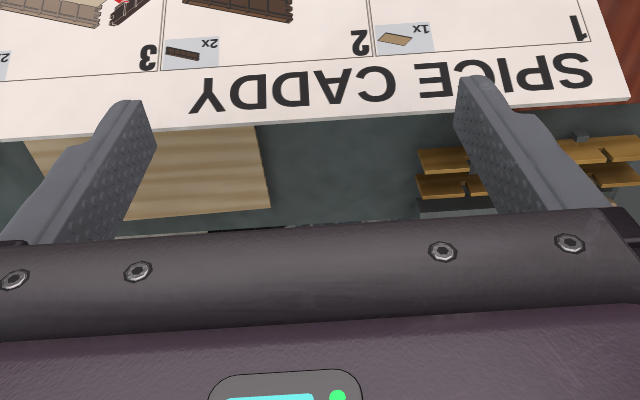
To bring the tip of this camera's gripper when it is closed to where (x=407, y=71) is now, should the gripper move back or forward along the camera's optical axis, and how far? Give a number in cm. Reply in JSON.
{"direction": "forward", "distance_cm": 4.1}

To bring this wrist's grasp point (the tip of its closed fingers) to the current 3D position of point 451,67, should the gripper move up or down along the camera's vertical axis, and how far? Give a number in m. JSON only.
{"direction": "up", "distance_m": 0.029}

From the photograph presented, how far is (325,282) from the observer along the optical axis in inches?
2.72

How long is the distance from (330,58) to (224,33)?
0.175 feet

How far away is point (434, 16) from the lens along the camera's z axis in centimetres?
21.2

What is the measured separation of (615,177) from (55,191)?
0.57m

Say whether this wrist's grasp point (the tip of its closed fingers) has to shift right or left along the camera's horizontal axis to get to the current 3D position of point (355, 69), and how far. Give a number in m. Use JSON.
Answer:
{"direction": "right", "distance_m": 0.023}

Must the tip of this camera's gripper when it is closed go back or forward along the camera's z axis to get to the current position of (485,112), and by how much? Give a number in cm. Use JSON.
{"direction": "back", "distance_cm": 2.8}

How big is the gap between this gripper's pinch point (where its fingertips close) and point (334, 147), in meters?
0.36

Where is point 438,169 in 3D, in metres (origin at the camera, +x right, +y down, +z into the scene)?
(0.130, -0.034, 0.486)

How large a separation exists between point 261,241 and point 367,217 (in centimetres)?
51.8

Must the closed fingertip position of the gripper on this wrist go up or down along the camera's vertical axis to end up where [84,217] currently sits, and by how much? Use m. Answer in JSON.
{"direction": "down", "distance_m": 0.036}

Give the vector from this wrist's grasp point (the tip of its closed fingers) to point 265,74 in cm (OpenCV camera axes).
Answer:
(-1.9, -2.6, 4.3)

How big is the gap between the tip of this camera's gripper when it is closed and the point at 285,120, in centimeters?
3.6

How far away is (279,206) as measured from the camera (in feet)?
1.88

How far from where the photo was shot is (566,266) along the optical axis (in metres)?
0.07

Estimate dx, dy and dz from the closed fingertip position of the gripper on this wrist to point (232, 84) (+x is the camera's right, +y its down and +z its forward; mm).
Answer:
(-34, -21, 42)

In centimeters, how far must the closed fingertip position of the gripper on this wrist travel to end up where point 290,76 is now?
4.9

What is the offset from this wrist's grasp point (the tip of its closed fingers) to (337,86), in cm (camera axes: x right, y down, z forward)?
(1.4, -2.0, 3.9)

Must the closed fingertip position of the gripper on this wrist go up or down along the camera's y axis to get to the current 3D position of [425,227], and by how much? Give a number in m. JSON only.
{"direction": "down", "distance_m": 0.037}
